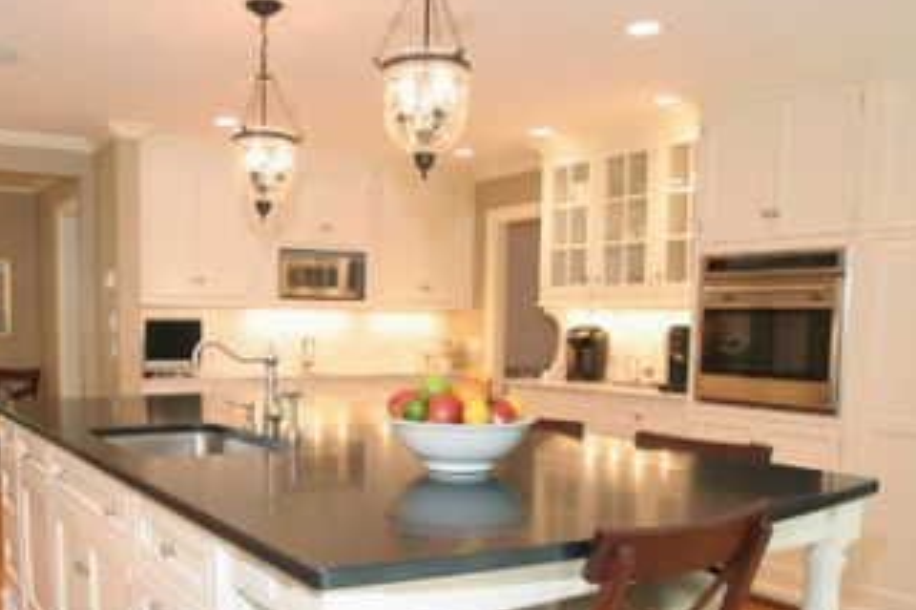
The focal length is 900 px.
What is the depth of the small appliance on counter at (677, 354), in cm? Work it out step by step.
Endpoints: (678, 324), (676, 393)
Actual span ≈ 38.0 cm
Span in the image = √((678 − 676)² + (393 − 324)²) = 69 px
Distance = focal length × actual span / span in the image = 900 × 38.0 / 69 = 495.7 cm
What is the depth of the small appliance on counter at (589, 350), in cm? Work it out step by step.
Endpoints: (586, 325), (586, 382)
Actual span ≈ 35.9 cm
Span in the image = 382 − 325 = 57 px
Distance = focal length × actual span / span in the image = 900 × 35.9 / 57 = 566.8 cm
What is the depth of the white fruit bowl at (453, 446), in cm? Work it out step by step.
Endpoints: (391, 428), (530, 428)
Actual span ≈ 31.3 cm
Span in the image = 530 − 391 = 139 px
Distance = focal length × actual span / span in the image = 900 × 31.3 / 139 = 202.7 cm
